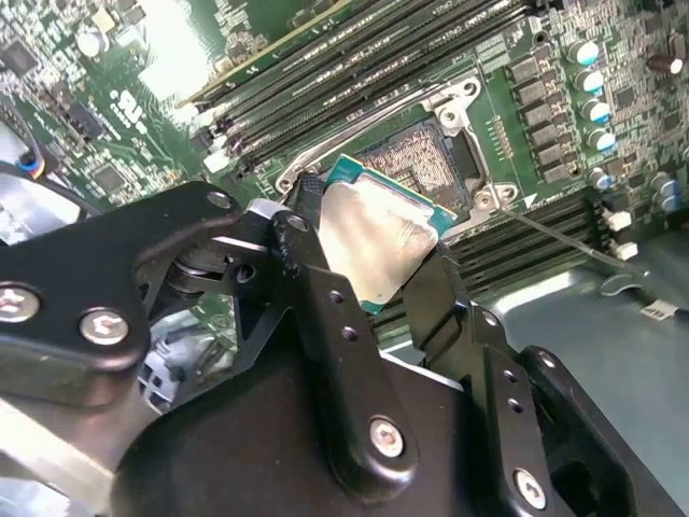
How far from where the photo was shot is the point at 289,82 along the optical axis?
0.585ft

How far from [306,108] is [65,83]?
0.341ft

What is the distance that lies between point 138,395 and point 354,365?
0.110 ft

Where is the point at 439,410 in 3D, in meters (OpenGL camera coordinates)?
(0.019, -0.030, -0.082)

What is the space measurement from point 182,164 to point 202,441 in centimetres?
17.2

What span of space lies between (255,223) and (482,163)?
12.7 cm

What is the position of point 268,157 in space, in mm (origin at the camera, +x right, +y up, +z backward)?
(-34, 46, -199)

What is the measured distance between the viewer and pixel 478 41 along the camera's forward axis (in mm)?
171

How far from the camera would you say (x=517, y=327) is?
23.0cm

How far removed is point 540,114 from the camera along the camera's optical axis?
181 mm

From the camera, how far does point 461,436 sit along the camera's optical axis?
79mm

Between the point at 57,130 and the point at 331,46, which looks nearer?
the point at 331,46

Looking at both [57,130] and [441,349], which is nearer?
[441,349]

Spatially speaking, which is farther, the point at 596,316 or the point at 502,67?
the point at 596,316

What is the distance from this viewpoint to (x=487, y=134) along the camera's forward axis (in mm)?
193

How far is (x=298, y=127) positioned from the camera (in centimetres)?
19.0

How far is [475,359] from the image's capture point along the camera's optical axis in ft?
0.327

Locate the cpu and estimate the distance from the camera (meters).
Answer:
(377,242), 0.144 meters

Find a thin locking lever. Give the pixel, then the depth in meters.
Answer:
(554, 236), 0.218 meters
